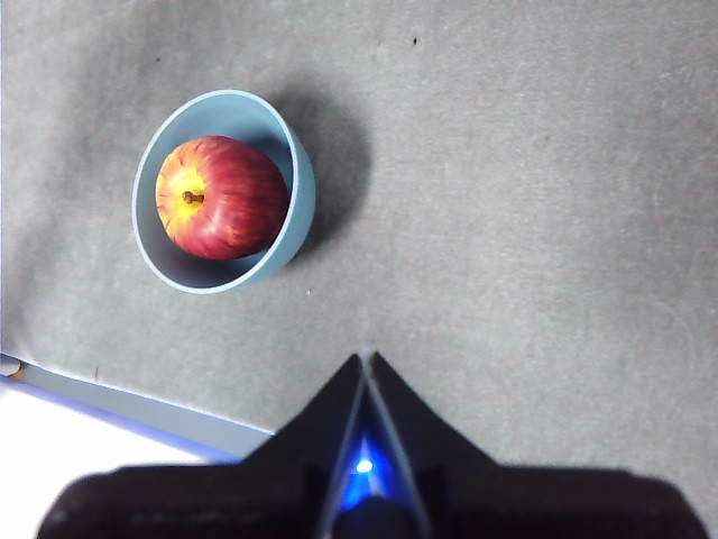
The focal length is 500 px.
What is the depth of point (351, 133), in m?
0.324
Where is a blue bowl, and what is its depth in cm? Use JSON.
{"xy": [238, 115], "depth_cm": 31.2}
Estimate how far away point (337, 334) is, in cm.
31.3
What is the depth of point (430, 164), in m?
0.301
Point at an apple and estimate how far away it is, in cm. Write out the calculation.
Pixel: (220, 191)
Endpoints: (222, 136), (222, 258)
Span in pixels = 258 - 136 = 122 px
Actual span ≈ 7.0 cm
Distance = focal length * actual span / span in pixels = 500 * 7.0 / 122 = 28.7 cm
